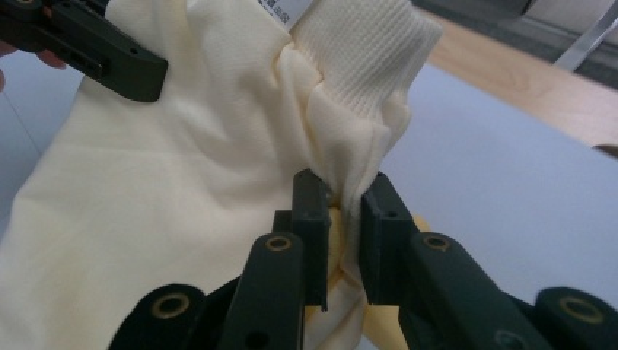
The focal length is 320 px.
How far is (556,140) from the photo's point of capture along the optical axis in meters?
0.235

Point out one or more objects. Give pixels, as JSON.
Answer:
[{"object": "ribbed band", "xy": [360, 56]}, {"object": "small white label", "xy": [284, 9]}]

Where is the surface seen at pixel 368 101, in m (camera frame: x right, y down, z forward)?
(0.017, -0.020, 0.088)

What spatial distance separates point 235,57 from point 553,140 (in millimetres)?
248

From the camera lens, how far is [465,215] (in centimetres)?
20.9

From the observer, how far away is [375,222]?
0.078 m

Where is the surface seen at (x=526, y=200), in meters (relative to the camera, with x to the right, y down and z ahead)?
(0.147, 0.018, 0.211)

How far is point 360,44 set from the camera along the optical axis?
0.083 m

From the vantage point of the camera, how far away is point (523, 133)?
0.240 m

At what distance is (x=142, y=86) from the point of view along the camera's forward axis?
0.427 feet

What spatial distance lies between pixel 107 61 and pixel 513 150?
0.256 m

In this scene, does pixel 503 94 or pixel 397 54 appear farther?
pixel 503 94

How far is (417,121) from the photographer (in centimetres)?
25.3

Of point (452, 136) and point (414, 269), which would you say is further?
point (452, 136)

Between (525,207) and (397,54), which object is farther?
(525,207)

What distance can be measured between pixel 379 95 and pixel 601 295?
193 mm

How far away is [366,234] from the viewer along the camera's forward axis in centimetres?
8.4

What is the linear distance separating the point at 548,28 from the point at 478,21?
0.255 m
